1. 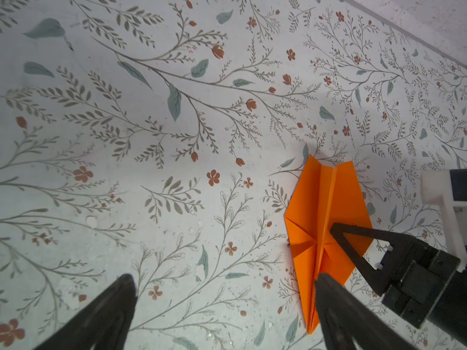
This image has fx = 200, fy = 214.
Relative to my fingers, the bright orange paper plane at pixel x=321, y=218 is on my right.
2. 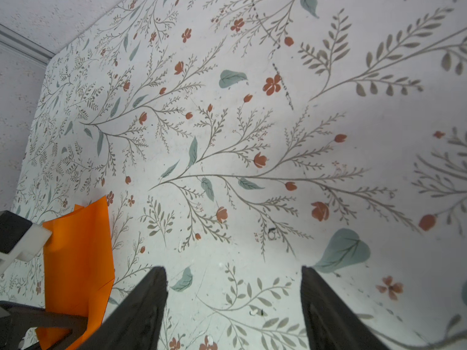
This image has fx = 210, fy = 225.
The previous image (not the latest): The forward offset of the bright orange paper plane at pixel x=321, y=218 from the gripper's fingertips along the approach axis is 140 millimetres.
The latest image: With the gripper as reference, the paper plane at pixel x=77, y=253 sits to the left.
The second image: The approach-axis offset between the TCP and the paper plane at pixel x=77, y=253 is 106 millimetres.
